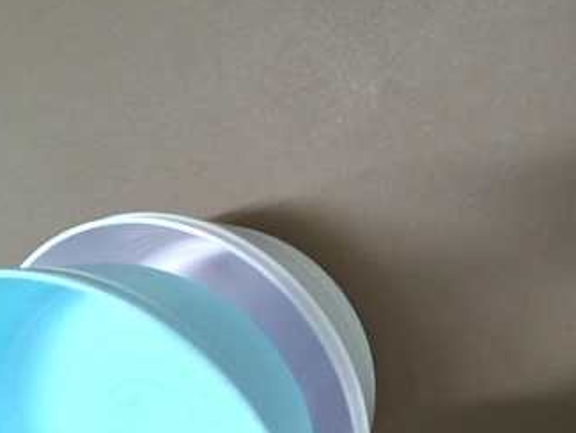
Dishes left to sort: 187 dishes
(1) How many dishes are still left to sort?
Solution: There are 187 dishes left to sort.
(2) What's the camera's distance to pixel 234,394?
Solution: Approximately 5.3 inches.
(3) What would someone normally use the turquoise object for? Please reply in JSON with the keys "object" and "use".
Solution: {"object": "turquoise bowl", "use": "holding or serving food"}
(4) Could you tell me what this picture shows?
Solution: A bright turquoise bowl sits nested in a pale, lilac-tinted bowl on a plain brownish surface, with both partly cut off at the lower left of the picture.
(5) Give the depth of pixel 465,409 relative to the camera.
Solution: Roughly 8.2 inches from the viewpoint.
